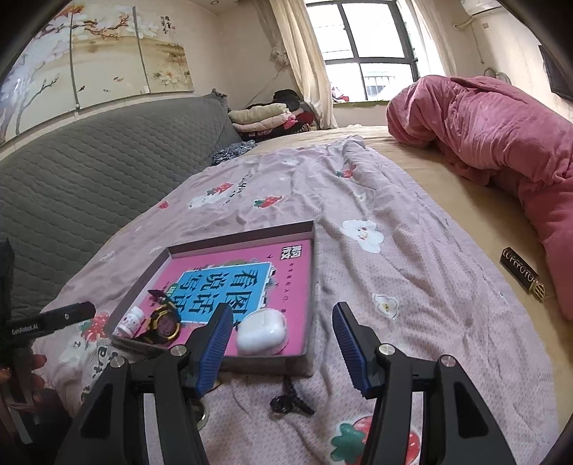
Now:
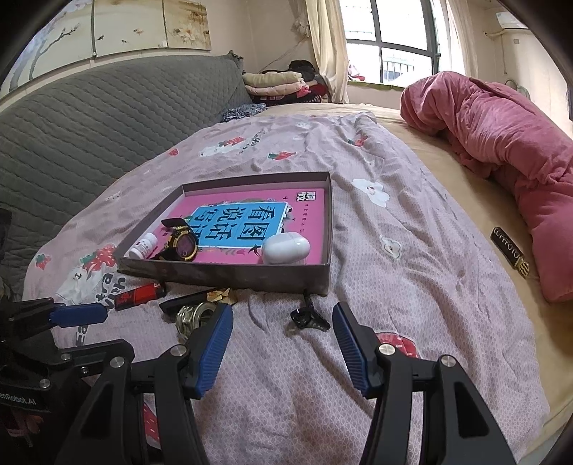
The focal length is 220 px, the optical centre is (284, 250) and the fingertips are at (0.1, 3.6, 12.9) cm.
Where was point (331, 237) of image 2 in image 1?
[316, 305]
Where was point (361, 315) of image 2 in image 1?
[346, 401]
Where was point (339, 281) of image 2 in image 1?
[324, 361]
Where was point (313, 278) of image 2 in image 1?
[292, 365]
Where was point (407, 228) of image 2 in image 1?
[404, 276]
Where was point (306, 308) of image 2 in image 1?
[287, 396]
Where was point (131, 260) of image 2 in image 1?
[120, 337]
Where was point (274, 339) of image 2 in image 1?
[258, 425]
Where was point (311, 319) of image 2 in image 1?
[293, 406]
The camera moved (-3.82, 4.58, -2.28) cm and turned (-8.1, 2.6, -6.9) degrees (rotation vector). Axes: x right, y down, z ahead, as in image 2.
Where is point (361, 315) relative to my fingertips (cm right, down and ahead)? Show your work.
Same point in image 1: (346, 401)
Lens distortion: too large to triangulate
Depth by eye ≈ 18.0 cm
Right of the camera ≈ 6.8 cm
Down from the camera ≈ 5.8 cm
From the fingertips = (right, down, depth) − fingertips = (6.8, 5.8, 18.0) − (0.1, 3.6, 12.9) = (6.7, 2.2, 5.1) cm
Between the fingers? no
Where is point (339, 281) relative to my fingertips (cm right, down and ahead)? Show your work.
Same point in image 1: (324, 361)
Lens distortion: too large to triangulate
Depth by eye ≈ 21.3 cm
Right of the camera ≈ 5.5 cm
Down from the camera ≈ 3.1 cm
From the fingertips = (right, down, depth) − fingertips = (5.5, 3.1, 21.3) − (0.1, 3.6, 12.9) = (5.4, -0.5, 8.4) cm
Between the fingers? no
